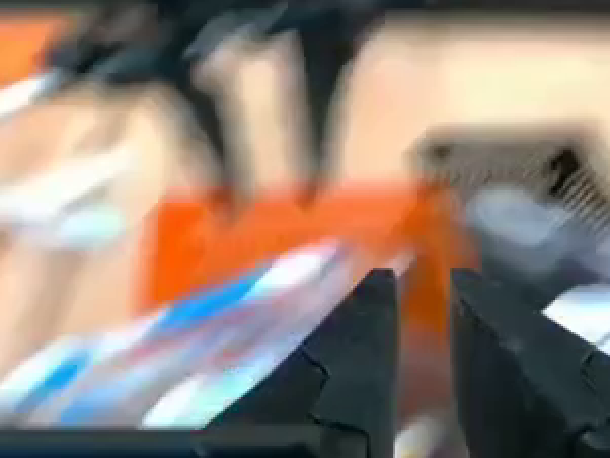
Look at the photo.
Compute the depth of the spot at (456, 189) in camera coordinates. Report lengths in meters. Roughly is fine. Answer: Looks like 0.39 m.
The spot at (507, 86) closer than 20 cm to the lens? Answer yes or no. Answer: No
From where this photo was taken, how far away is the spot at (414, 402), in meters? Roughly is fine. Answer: Close to 0.26 m.
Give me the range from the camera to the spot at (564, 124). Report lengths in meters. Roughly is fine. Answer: That's 0.50 m.
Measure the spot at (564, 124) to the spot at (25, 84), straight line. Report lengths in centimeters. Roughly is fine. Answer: Straight line: 42 cm.
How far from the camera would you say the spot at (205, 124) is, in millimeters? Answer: The spot at (205, 124) sits about 287 mm away.
